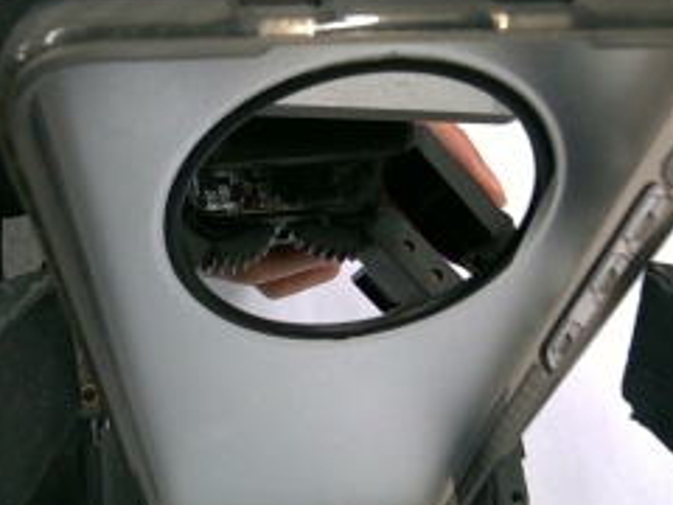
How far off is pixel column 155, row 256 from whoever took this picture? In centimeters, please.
8.2 centimetres.
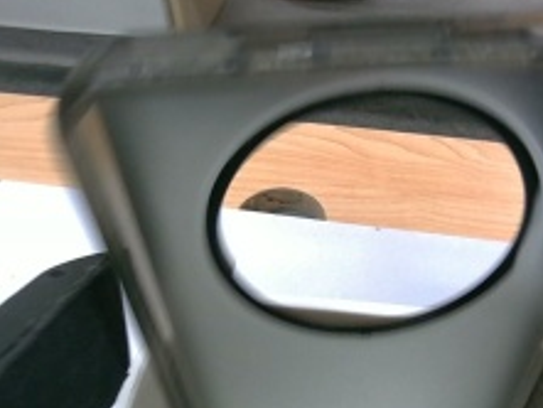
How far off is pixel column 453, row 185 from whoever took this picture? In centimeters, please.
29.9 centimetres.
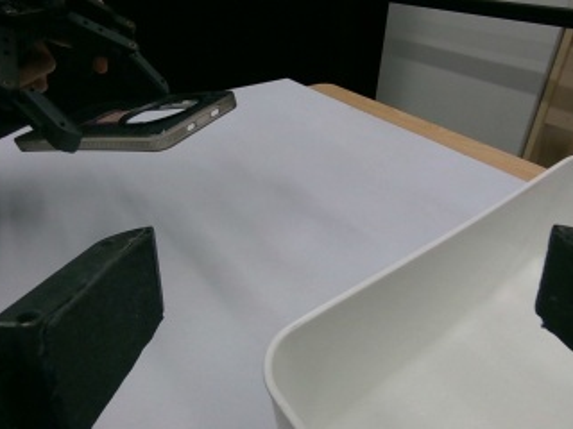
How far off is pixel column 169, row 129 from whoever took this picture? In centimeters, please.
22.6 centimetres.
